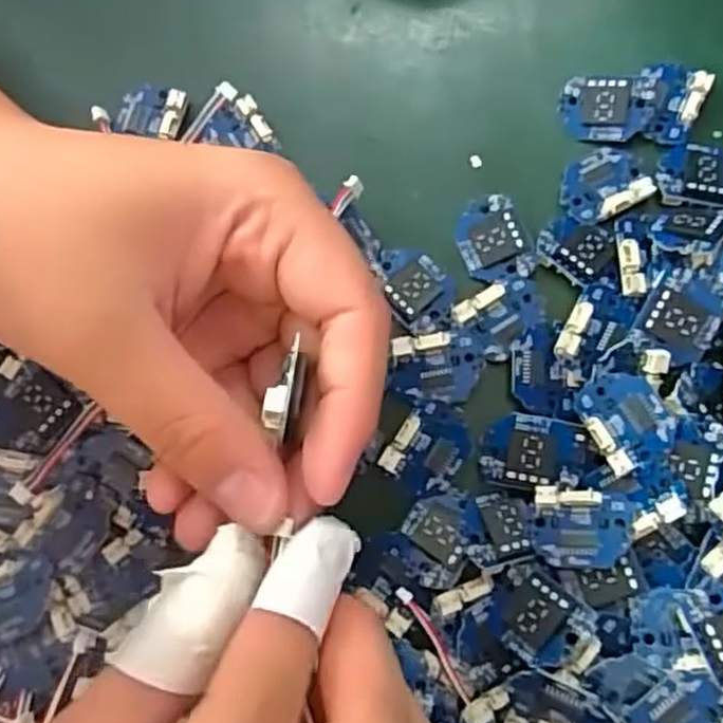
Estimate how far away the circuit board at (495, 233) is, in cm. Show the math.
Edge pixels: (488, 196), (524, 278)
Physical size ≈ 2.8 cm
Apparent size = √((524 - 488)² + (278 - 196)²) = 90 px
Focal length ≈ 760 px
Distance = focal length · physical size / apparent size = 760 · 2.8 / 90 = 23.6 cm
